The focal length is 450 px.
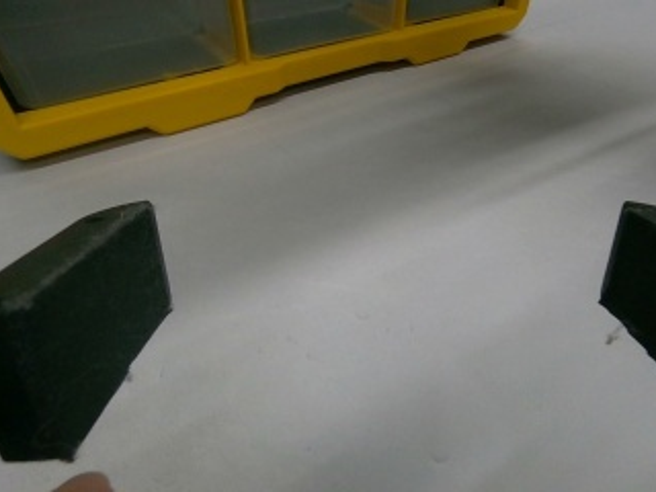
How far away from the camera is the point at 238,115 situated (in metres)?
0.281

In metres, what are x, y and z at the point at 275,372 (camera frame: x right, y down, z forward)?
(-0.018, 0.044, 0.155)

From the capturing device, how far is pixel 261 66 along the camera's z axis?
278 millimetres

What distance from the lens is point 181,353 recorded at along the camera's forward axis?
0.162 meters

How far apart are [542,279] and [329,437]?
0.367ft

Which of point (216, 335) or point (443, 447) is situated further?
point (216, 335)

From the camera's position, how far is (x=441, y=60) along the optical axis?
347 mm

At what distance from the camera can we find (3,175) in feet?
0.786

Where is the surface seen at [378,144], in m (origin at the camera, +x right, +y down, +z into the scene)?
(0.030, -0.059, 0.259)

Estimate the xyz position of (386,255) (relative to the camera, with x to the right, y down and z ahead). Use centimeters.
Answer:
(2.6, 0.4, 19.5)

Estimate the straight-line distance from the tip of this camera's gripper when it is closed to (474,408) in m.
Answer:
0.078

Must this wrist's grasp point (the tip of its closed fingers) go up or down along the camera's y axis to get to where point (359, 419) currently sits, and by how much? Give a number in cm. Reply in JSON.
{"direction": "down", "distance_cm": 6.0}

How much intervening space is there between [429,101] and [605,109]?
0.125 m

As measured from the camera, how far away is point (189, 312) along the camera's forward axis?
174 millimetres

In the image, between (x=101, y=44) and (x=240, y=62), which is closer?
(x=101, y=44)

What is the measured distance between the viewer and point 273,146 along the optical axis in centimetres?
25.7

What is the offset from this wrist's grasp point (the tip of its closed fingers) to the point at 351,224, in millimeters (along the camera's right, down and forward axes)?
(-2, -6, 103)

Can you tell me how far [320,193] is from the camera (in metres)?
0.226

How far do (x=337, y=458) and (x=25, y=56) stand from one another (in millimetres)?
231

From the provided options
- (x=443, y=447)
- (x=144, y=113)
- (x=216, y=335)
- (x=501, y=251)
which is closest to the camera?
(x=443, y=447)

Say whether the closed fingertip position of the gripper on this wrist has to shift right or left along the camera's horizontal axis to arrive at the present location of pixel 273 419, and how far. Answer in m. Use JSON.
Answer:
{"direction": "left", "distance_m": 0.030}

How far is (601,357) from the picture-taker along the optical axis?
0.517 ft

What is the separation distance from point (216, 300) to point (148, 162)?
0.107 m

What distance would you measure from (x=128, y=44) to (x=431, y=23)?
8.49 inches

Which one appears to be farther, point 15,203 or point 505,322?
point 15,203

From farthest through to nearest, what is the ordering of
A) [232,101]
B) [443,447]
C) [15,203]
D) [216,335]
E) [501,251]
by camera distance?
[232,101] > [15,203] > [501,251] > [216,335] > [443,447]

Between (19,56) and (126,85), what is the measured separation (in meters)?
0.047
